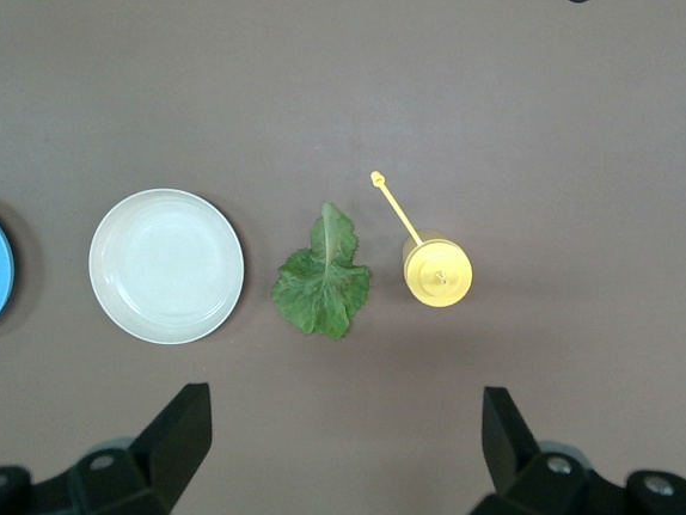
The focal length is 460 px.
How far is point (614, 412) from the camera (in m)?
0.605
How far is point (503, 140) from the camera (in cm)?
58.2
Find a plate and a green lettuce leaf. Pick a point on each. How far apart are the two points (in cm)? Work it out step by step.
Plate: pixel (165, 251), depth ≈ 59.6 cm
Green lettuce leaf: pixel (319, 294), depth ≈ 58.5 cm
Gap across the image ≈ 20.8 cm
Depth gap = 59.6 - 58.5 = 1.1 cm
Total distance = √(gap across the image² + depth gap²) = √(20.8² + 1.1²) = 20.8 cm
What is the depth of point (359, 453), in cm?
61.7
